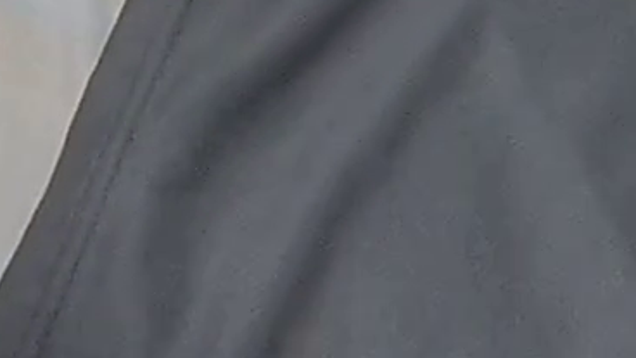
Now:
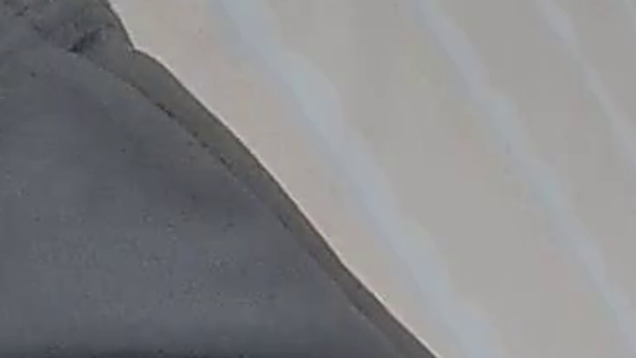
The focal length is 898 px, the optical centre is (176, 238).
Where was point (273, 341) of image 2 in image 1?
out of view
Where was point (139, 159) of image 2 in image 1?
out of view
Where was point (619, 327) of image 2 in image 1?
out of view
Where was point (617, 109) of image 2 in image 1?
out of view
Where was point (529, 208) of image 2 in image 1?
out of view
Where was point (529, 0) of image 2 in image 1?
out of view
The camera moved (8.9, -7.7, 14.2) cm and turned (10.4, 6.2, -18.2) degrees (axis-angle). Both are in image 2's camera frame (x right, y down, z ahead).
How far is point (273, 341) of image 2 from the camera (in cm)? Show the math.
In image 1: out of view, so can't triangulate
Estimated depth ~ 19.3 cm
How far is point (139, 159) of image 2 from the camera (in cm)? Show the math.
In image 1: out of view, so can't triangulate
Estimated depth ~ 18.4 cm
